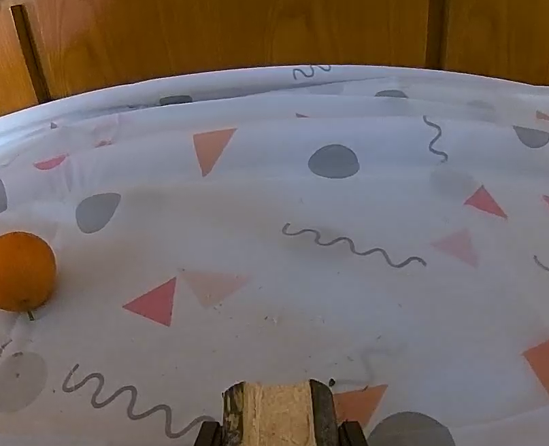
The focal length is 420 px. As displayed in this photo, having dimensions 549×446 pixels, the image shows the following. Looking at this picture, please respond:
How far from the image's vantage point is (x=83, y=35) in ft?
1.142

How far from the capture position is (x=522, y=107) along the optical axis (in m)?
0.334

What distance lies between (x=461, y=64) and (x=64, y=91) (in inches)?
15.41

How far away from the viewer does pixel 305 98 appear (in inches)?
13.41

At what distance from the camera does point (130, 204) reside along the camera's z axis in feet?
0.758

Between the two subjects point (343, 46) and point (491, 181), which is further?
point (343, 46)

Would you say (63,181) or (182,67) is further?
(182,67)

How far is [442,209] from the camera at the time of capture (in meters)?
0.214

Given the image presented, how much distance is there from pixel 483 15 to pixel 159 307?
387 mm

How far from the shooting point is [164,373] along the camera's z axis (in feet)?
0.463

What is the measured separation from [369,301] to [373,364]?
31 mm

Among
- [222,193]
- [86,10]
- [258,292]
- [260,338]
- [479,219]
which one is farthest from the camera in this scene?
[86,10]

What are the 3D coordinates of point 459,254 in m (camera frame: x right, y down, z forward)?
(0.088, 0.012, 0.185)

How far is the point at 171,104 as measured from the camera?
0.368 m

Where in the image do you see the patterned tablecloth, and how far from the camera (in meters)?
[425,283], 0.171 meters

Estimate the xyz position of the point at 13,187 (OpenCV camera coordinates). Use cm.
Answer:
(-17.6, -3.4, 24.7)

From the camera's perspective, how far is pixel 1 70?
354 mm

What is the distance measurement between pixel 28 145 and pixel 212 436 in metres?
0.344
